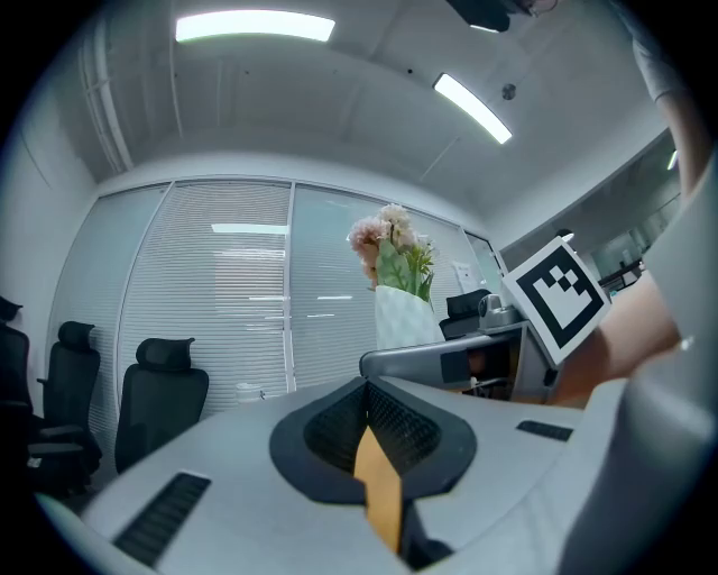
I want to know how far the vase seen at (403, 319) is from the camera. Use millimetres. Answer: approx. 147 millimetres
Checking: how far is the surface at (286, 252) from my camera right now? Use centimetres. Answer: approx. 100.6 centimetres
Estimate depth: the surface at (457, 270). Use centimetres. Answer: approx. 165.0 centimetres
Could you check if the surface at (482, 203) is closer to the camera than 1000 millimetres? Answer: no
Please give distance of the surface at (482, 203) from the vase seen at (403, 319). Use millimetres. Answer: approx. 3905 millimetres
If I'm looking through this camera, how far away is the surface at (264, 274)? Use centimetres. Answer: approx. 90.6 centimetres
